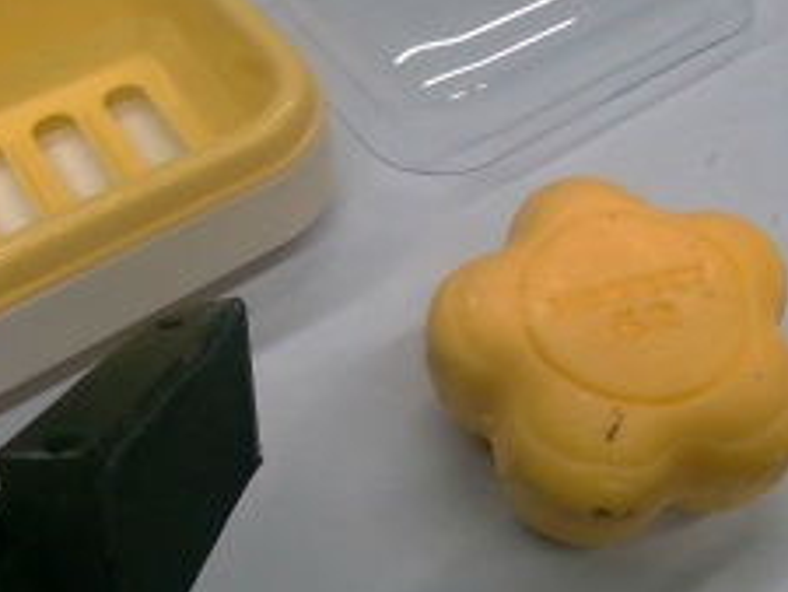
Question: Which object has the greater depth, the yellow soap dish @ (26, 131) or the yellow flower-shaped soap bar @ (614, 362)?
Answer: My answer is the yellow soap dish.

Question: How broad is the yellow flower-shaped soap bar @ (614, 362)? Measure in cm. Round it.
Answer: Something like 6 centimetres.

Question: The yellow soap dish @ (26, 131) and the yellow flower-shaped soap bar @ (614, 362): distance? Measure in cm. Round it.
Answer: Straight line: 15 centimetres.

